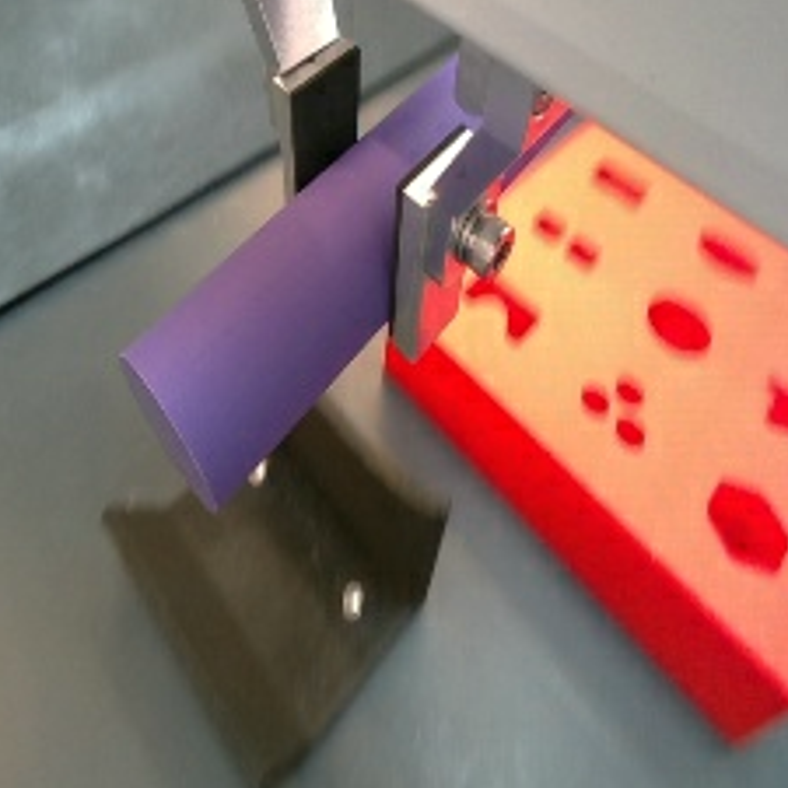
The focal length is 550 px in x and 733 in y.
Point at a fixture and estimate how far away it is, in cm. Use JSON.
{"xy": [271, 614], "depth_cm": 26.6}
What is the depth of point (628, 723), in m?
0.25
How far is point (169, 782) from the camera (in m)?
0.24
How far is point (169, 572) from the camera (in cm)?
25.5
